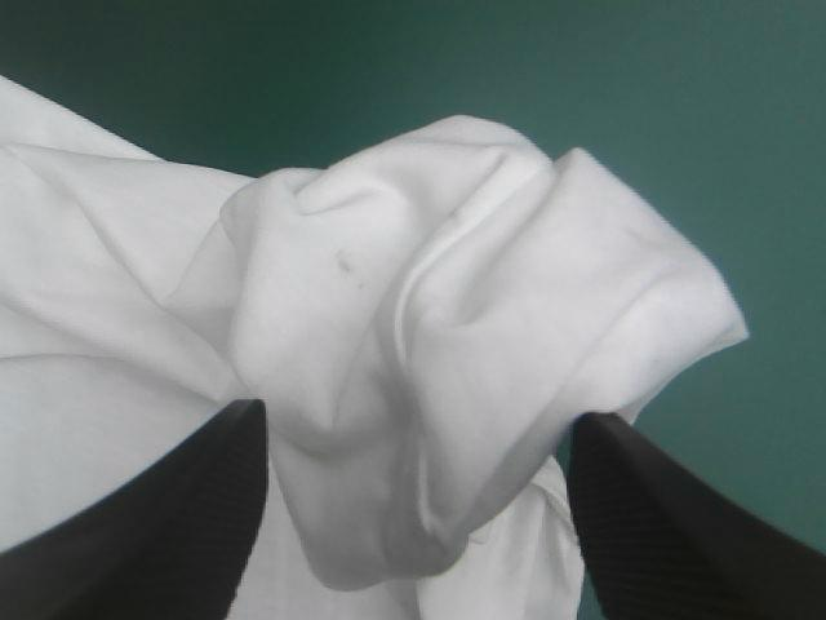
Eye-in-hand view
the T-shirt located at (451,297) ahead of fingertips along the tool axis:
0.4 inches.
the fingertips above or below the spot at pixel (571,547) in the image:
Above.
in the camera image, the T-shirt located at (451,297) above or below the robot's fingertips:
Above.
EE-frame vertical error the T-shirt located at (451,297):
1.1 inches up.
